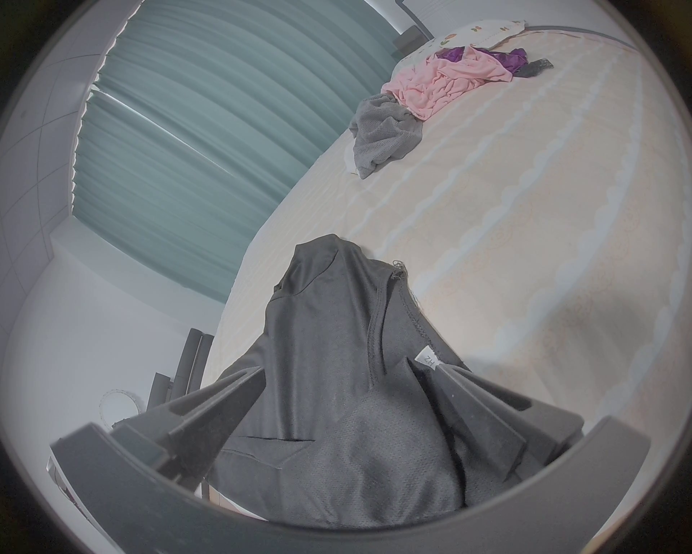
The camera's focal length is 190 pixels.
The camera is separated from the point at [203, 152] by 1080 millimeters.
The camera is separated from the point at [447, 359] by 110 millimeters.
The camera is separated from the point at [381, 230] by 232 millimeters.
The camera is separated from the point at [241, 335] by 459 millimeters.
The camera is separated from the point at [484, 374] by 90 millimeters.
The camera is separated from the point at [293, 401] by 189 millimeters.
